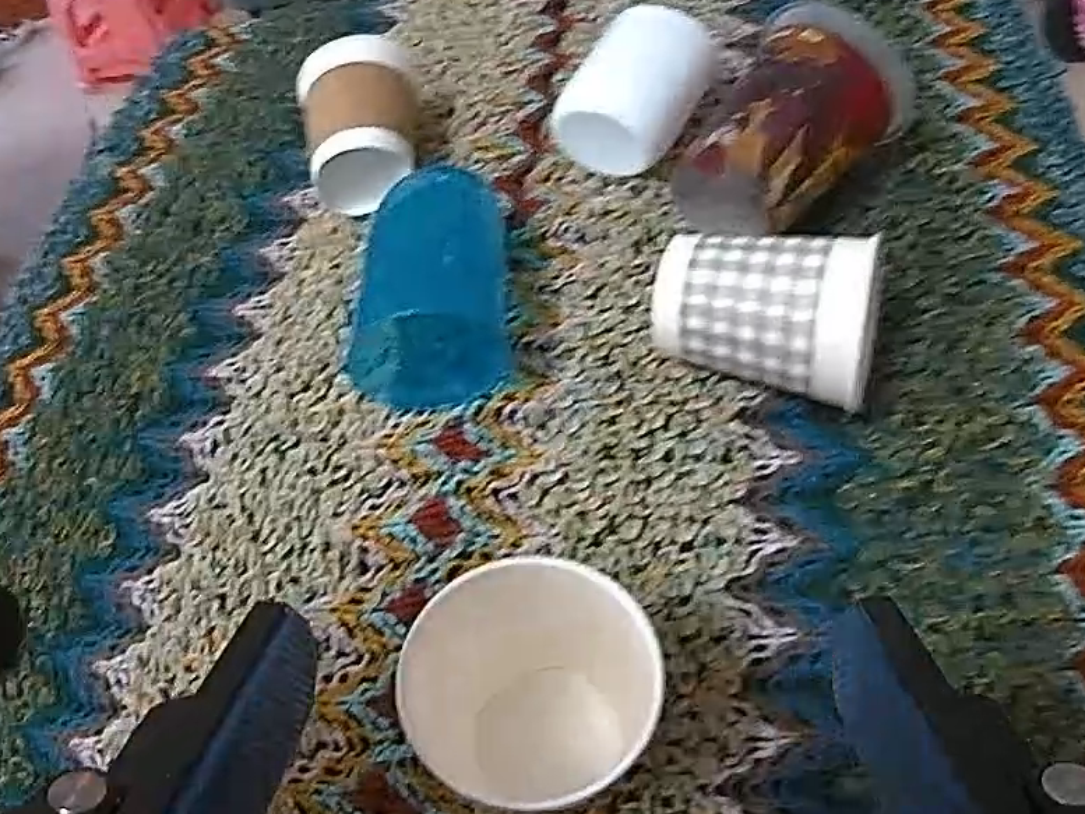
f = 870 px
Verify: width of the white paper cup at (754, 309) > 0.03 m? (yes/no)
yes
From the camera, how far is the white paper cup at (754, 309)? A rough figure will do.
approximately 0.31 m
